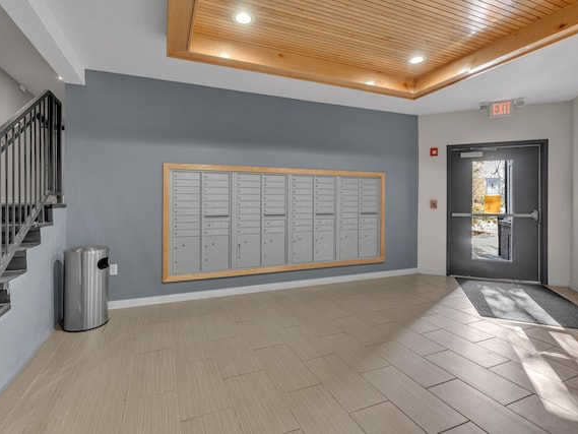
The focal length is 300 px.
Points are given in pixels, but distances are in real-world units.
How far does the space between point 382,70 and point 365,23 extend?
1.07m

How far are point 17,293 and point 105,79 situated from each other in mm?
2206

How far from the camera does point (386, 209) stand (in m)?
4.49

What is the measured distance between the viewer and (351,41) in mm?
2840

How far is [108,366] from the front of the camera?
2.02m

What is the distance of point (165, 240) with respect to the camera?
10.7 ft

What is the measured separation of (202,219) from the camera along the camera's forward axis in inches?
134

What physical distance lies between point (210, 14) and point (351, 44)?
1.34 meters

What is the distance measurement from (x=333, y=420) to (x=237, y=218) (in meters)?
2.44

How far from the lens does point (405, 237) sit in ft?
15.2

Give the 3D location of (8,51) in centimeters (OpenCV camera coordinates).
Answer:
(-309, -182, 323)

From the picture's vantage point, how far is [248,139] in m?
3.62

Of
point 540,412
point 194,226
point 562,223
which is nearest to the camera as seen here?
point 540,412

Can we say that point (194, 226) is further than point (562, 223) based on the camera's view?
No

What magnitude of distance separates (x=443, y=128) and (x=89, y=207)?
188 inches

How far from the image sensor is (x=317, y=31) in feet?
8.73

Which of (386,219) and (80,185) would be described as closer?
(80,185)

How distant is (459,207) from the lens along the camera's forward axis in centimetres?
454

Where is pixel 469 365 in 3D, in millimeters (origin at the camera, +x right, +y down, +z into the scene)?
(1255, 1031, 2101)

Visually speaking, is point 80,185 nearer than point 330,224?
Yes

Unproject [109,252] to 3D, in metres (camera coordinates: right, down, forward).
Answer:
(-1.84, 0.36, 3.02)

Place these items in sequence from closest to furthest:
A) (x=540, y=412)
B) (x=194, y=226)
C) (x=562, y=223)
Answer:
(x=540, y=412) < (x=194, y=226) < (x=562, y=223)

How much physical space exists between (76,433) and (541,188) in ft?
17.9
